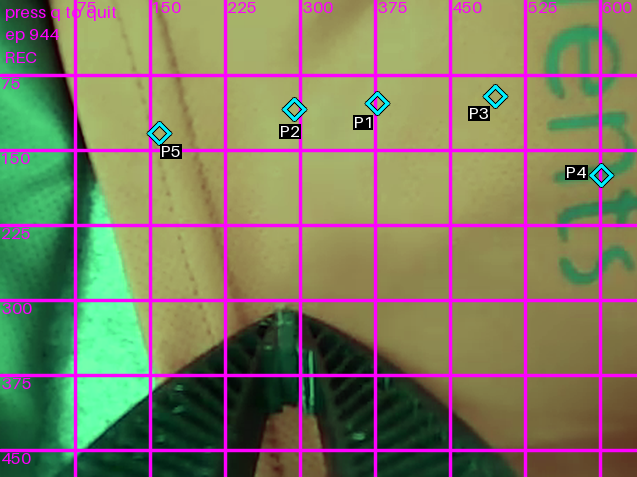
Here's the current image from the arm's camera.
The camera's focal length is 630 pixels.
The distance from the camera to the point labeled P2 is 0.111 m.
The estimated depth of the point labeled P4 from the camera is 0.113 m.
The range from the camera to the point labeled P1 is 0.111 m.
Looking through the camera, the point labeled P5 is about 0.110 m away.
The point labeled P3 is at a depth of 0.110 m.
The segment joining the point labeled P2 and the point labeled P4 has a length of 0.056 m.
